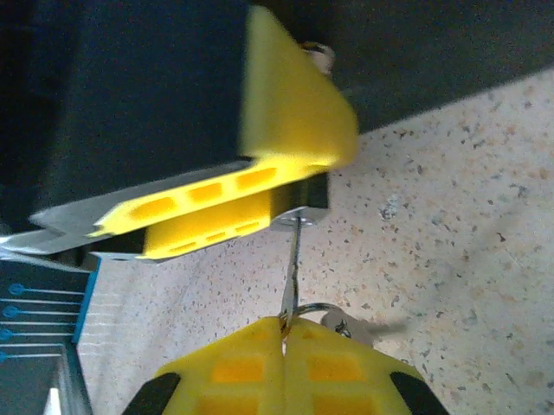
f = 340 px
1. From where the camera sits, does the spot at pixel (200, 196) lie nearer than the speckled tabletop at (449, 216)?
yes
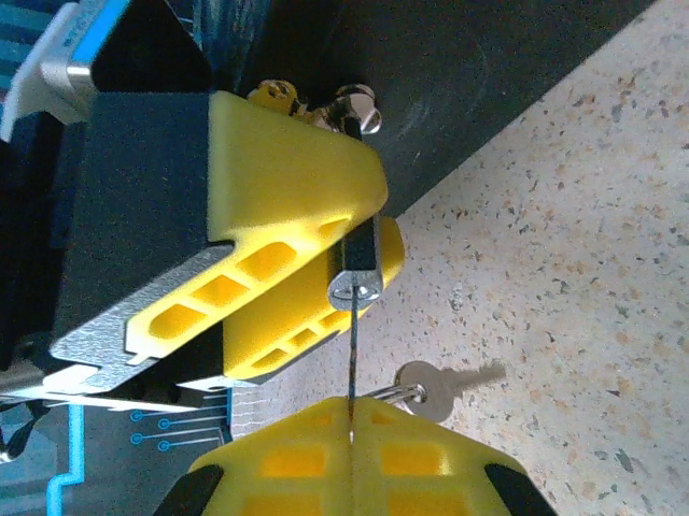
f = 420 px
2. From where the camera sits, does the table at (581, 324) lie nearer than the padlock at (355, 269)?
no
